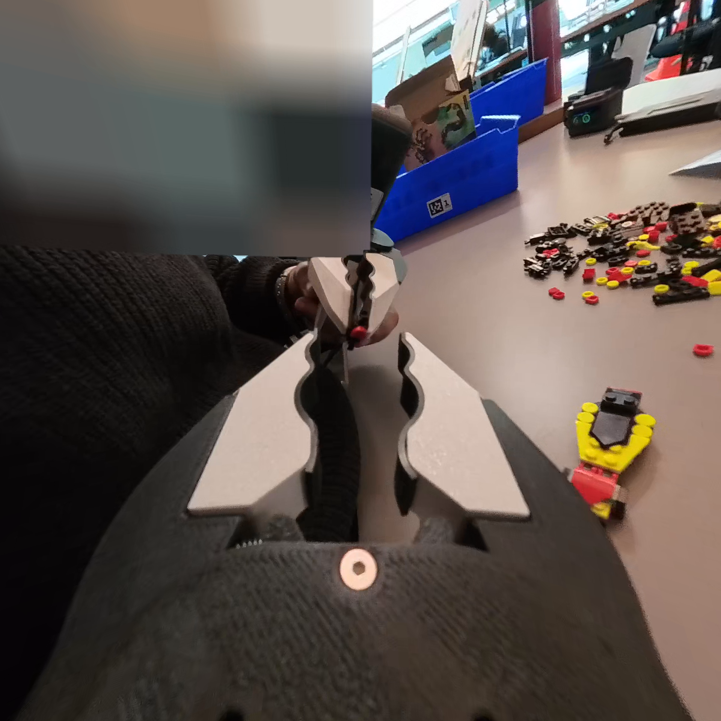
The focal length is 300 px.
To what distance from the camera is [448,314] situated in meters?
0.34

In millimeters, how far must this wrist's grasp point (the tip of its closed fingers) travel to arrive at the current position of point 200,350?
131

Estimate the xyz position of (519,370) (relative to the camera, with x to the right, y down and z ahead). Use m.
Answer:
(0.126, 0.008, 0.238)

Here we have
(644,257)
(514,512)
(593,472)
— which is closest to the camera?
(514,512)

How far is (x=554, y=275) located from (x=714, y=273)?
11.0cm

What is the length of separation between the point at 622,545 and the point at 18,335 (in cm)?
27.1

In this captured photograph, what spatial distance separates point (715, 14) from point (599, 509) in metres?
2.57

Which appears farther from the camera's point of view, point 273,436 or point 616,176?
point 616,176

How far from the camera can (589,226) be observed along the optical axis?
33.8 centimetres

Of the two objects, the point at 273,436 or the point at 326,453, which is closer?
the point at 273,436

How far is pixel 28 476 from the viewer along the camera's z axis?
110mm

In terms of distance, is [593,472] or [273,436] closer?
[273,436]

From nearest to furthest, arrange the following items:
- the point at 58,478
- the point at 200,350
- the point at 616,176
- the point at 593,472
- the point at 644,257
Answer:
the point at 58,478
the point at 593,472
the point at 200,350
the point at 644,257
the point at 616,176

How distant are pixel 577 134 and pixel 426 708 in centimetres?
85.2

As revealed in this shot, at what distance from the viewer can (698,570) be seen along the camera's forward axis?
0.12 metres

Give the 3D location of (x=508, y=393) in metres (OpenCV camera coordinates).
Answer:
(0.111, 0.025, 0.227)

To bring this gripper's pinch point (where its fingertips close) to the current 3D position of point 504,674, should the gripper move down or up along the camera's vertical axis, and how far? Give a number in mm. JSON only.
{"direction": "down", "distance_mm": 56}

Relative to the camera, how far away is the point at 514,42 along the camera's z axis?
353.5 centimetres

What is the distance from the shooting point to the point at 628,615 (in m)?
0.05

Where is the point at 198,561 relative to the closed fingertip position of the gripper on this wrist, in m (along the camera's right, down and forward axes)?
(-0.029, 0.051, -0.098)

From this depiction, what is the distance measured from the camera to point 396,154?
0.23 meters

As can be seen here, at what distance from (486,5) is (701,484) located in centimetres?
137.6

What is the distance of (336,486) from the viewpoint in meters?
0.21

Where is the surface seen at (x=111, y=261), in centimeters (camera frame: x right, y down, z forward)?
(-13.0, -5.2, 15.7)

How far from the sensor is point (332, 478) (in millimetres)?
208

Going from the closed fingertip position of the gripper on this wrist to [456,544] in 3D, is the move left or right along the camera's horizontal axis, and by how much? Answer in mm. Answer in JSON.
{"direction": "right", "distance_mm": 21}

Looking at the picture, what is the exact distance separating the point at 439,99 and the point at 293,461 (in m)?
0.74
